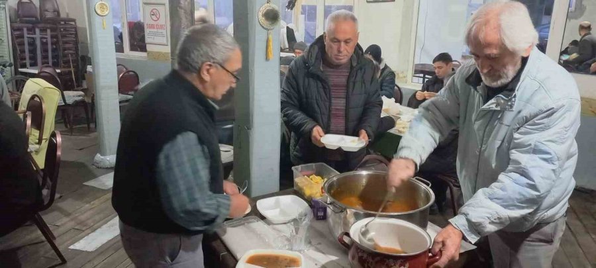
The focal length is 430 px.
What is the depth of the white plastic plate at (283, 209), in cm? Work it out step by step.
Endpoints: (259, 213), (307, 203)
True size ~ 21.1 cm
Size in the image = sqrt((307 - 259)**2 + (213 - 203)**2) = 49 px
Depth = focal length * true size / size in the image = 430 * 21.1 / 49 = 185.2 cm
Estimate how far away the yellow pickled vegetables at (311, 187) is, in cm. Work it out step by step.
Endpoints: (294, 182), (324, 182)
True size ~ 14.2 cm
Size in the image = 324 - 294 = 30 px
Depth = focal length * true size / size in the image = 430 * 14.2 / 30 = 203.5 cm
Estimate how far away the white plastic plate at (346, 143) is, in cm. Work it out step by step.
Endpoints: (320, 140), (365, 145)
True size ~ 25.0 cm
Size in the image = sqrt((365 - 320)**2 + (145 - 140)**2) = 45 px
Depth = focal length * true size / size in the image = 430 * 25.0 / 45 = 238.9 cm
